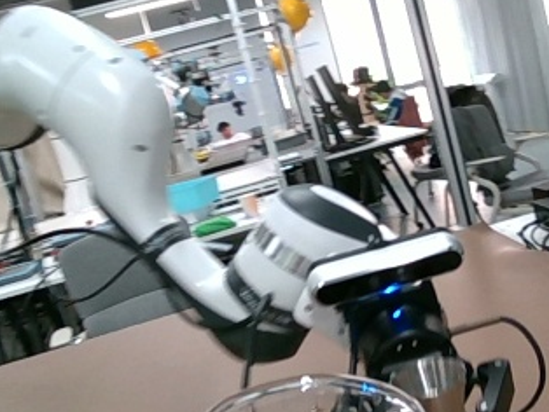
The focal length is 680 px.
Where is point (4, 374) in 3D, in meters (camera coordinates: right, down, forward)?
(-0.543, 0.344, 1.437)

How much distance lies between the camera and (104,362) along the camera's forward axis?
1.310m

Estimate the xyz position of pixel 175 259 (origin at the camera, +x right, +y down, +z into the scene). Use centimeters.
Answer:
(-9.0, 5.0, 64.7)

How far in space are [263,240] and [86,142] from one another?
18.8 centimetres

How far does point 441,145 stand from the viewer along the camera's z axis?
146.8 cm

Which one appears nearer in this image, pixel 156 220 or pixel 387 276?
pixel 387 276

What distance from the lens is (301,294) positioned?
1.969ft

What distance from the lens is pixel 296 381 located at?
0.546ft

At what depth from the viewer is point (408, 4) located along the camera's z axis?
1427 millimetres

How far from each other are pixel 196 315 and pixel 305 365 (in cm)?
37.4

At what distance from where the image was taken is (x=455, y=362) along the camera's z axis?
1.591 feet

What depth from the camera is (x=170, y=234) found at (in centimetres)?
65.6

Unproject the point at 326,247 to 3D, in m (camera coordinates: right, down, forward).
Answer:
(0.046, 0.036, 0.588)

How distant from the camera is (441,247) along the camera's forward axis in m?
0.505

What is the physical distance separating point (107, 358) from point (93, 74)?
813 mm

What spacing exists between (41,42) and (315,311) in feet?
1.178

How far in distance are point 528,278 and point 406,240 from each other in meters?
0.614

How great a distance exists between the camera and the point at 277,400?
165mm

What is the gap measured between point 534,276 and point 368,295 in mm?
644
